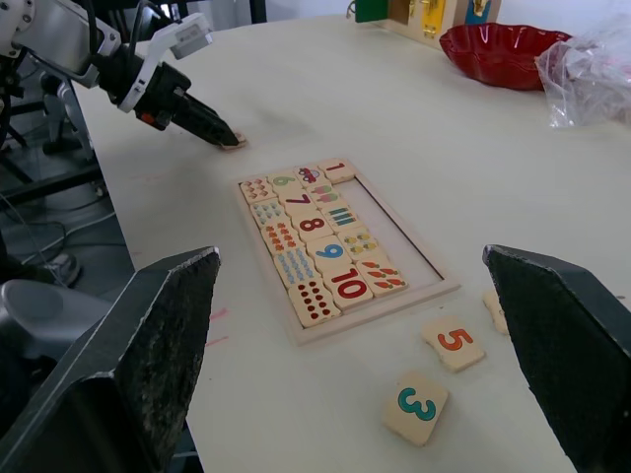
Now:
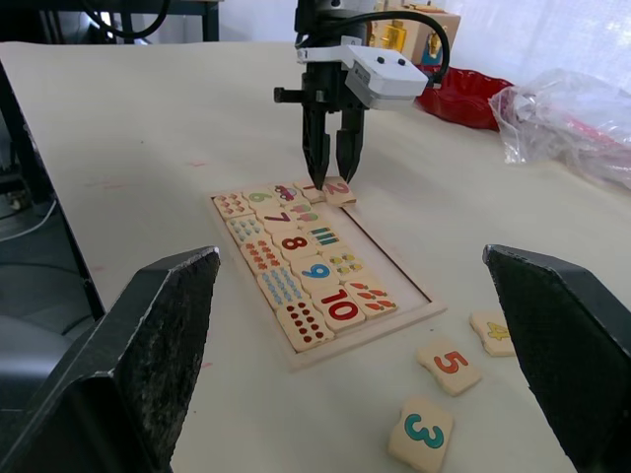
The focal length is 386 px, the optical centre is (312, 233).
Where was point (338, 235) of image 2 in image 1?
[356, 214]
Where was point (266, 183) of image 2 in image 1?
[291, 167]
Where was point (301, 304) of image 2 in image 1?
[312, 283]
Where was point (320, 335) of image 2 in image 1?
[327, 312]
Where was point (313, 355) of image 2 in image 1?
[318, 331]
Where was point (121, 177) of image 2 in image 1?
[161, 169]
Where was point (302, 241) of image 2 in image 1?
[319, 222]
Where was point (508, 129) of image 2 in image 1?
[554, 90]
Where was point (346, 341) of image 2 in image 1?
[352, 318]
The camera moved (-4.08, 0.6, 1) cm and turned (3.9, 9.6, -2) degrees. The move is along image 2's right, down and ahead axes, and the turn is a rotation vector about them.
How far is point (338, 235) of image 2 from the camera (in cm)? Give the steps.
Same point in image 1: (356, 214)
Lens distortion: small
Without the rotation = (356, 214) rotated by (-3.9, -9.6, 2) degrees = (291, 241)
Disparity in x = 291 - 338 = -47 px
Pixels from centre = 291 - 312 = -21 px
Depth = (focal length * move right - pixels from centre * move ahead) / disparity = (386 * (-4.08) - (-21) * 1) / (-47) = (-1574.88 - (-21)) / (-47) = -1553.88 / (-47) = 33.1 cm
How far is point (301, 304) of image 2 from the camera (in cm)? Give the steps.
Same point in image 1: (312, 283)
Lens distortion: small
Without the rotation = (312, 283) rotated by (-3.9, -9.6, 2) degrees = (244, 310)
Disparity in x = 244 - 301 = -57 px
Pixels from centre = 244 - 312 = -68 px
Depth = (focal length * move right - pixels from centre * move ahead) / disparity = (386 * (-4.08) - (-68) * 1) / (-57) = (-1574.88 - (-68)) / (-57) = -1506.88 / (-57) = 26.4 cm
